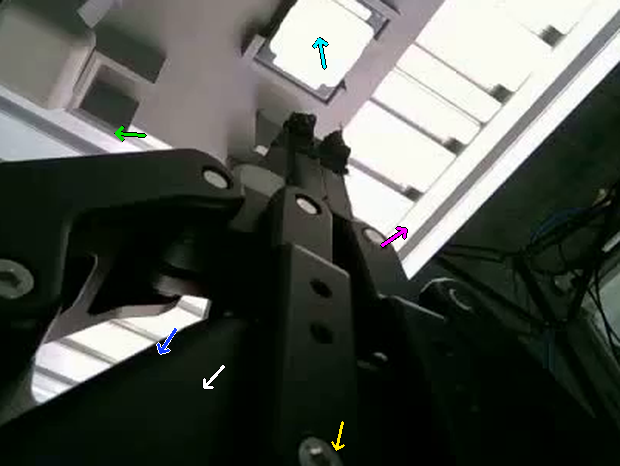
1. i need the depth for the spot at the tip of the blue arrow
Around 3.0 inches
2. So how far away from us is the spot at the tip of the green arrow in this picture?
Around 12.3 inches
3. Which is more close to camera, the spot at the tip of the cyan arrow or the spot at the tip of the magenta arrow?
The spot at the tip of the cyan arrow
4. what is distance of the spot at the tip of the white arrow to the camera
Around 2.9 inches
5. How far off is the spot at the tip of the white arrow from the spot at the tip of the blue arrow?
Around 0.3 inches
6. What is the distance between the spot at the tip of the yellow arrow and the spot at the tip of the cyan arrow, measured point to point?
Around 10.8 inches
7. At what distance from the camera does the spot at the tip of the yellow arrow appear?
Around 2.7 inches
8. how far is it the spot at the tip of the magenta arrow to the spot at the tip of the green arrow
Around 7.8 inches
